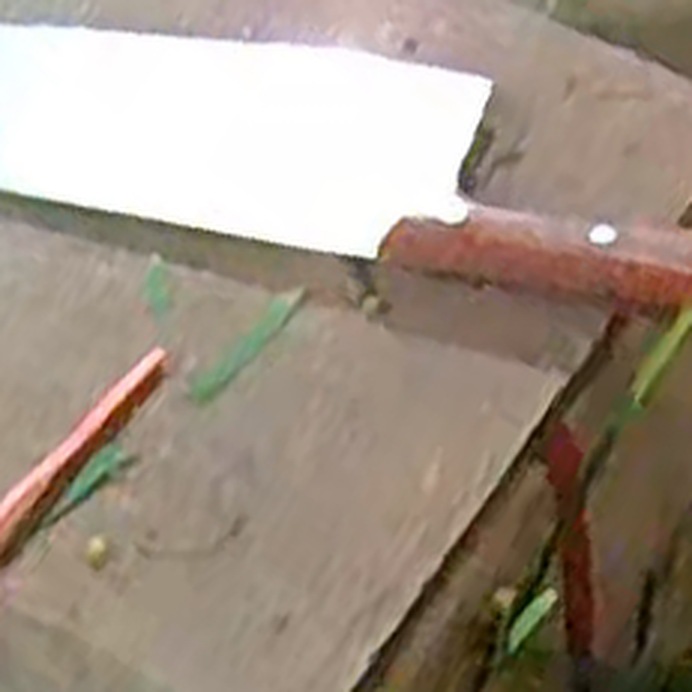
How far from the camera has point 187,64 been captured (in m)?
0.544

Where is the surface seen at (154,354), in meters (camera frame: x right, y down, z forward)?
(-0.052, 0.002, 0.483)

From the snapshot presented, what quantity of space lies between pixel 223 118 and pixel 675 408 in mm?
181

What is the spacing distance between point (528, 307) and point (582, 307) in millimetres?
15

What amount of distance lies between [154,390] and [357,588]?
81 mm

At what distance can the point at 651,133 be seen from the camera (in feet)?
1.722

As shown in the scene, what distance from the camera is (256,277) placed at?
50.2 cm

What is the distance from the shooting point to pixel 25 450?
1.544 ft

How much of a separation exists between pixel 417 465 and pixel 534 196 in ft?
0.315

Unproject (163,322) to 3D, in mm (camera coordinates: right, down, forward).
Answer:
(-50, -7, 492)

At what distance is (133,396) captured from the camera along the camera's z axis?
1.569 feet

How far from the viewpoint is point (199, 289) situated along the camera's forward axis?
0.499 metres

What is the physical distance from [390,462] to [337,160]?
4.02 inches

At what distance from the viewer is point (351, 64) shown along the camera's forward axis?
0.542 meters

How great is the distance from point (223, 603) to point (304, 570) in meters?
0.022

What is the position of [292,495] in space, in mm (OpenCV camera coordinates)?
(-14, 38, 457)

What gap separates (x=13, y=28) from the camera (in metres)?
0.558

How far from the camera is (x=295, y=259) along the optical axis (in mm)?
503
